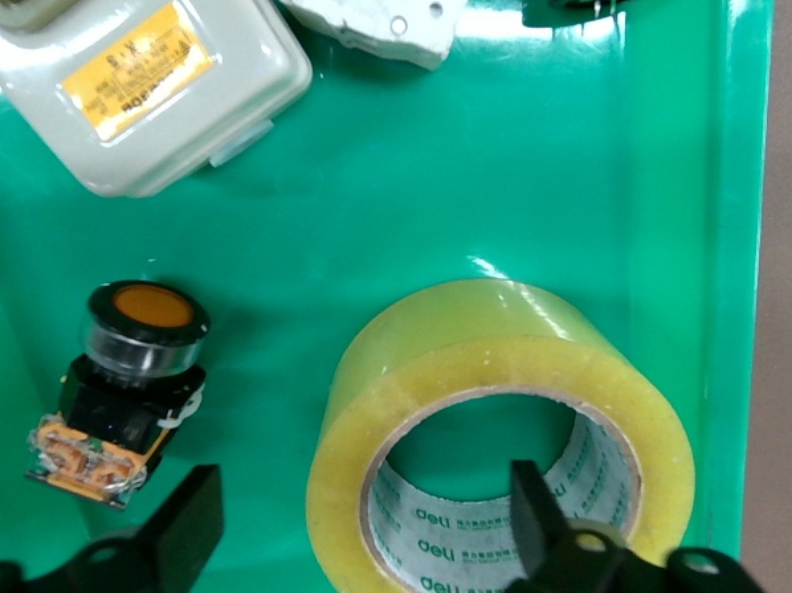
Looking through the camera, the tape seen at (465, 340) is about 0.13 meters away.
In the gripper's frame, the green tray seen at (579, 162) sits relative to its pointing line, up or down, at 0.10 meters up.
To line up on the tape seen at (465, 340), the camera view shows the gripper should go up.
